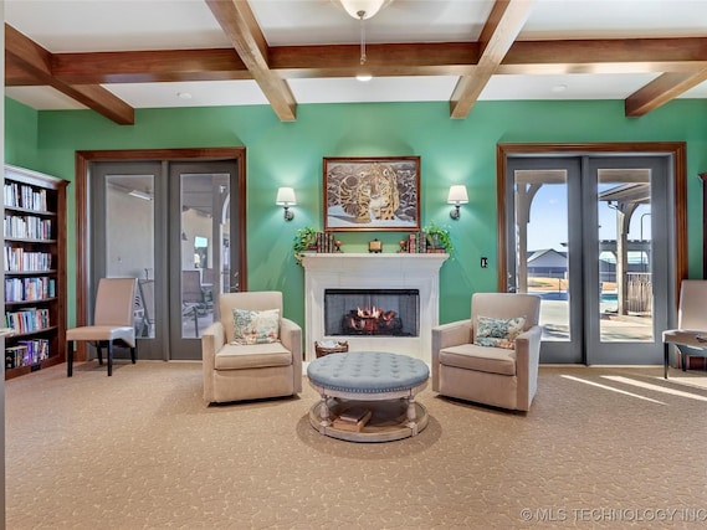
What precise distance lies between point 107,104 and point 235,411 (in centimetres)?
352

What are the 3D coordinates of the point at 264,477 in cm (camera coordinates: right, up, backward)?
(-50, -119, -220)

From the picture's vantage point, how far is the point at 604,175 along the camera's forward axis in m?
4.58

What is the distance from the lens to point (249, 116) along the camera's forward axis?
4.59m

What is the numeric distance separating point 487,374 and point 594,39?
2.89m

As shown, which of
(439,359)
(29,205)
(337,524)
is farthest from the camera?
(29,205)

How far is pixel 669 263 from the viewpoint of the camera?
4.47m

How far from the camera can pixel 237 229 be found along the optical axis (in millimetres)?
4688

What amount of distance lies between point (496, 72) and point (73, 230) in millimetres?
4908

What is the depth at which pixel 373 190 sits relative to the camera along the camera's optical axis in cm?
452

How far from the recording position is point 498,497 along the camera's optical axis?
6.66 ft

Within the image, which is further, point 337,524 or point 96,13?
point 96,13

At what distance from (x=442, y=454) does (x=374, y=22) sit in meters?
3.13

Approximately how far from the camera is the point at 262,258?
15.1ft

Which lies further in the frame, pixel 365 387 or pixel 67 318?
pixel 67 318

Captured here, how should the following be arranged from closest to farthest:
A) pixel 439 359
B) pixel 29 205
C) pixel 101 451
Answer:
1. pixel 101 451
2. pixel 439 359
3. pixel 29 205

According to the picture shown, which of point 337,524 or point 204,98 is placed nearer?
point 337,524

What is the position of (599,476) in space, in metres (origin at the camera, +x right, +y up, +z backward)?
(1.39, -1.19, -2.22)

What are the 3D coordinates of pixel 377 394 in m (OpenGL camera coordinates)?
(0.15, -0.85, -2.58)

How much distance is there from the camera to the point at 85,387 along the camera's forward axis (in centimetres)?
370

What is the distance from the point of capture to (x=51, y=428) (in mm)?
2801

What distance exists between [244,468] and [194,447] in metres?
0.46

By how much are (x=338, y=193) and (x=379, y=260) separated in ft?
3.01
